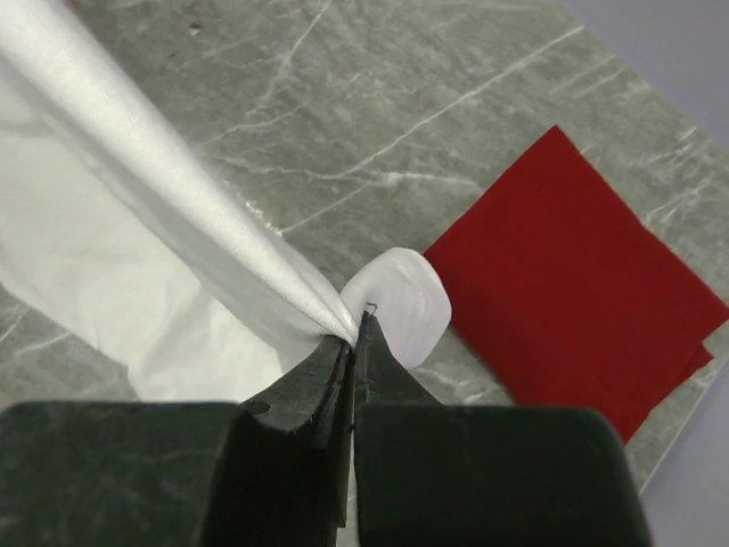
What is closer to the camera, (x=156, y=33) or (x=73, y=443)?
(x=73, y=443)

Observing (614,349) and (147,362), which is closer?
(147,362)

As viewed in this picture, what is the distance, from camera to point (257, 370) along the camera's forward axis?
0.373 m

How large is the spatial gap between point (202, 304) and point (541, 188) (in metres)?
0.318

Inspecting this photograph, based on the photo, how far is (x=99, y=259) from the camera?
371 millimetres

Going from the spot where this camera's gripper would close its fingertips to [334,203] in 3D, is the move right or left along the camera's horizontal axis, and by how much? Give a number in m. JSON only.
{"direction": "left", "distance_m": 0.031}

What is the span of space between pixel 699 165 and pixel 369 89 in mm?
357

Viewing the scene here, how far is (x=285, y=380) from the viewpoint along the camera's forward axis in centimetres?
9.1

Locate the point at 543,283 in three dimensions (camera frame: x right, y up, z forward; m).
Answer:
(0.150, -0.010, 0.393)

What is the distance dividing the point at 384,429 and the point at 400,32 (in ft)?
1.586

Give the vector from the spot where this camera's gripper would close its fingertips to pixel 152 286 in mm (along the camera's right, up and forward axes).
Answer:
(-179, 6, 223)

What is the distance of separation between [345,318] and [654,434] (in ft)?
1.403

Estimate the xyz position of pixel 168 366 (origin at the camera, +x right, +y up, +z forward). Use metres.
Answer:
(-0.169, -0.078, 0.366)

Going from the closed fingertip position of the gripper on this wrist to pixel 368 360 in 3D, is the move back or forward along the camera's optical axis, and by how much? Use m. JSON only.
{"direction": "back", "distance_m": 0.048}

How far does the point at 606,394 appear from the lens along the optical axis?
0.383 metres

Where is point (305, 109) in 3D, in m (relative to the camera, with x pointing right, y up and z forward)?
(-0.064, 0.152, 0.422)

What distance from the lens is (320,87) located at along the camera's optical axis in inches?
16.80

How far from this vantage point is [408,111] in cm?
43.5

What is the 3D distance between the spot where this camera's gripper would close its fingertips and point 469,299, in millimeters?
251

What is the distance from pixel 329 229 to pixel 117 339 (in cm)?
20.0

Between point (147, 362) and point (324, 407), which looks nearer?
point (324, 407)

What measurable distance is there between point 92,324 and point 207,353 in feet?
0.323

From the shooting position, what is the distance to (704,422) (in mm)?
430

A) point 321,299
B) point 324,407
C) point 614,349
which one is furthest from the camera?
point 614,349

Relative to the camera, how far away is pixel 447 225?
42.4cm

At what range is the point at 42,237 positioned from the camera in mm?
368

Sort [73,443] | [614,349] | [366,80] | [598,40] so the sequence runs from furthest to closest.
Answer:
1. [598,40]
2. [366,80]
3. [614,349]
4. [73,443]
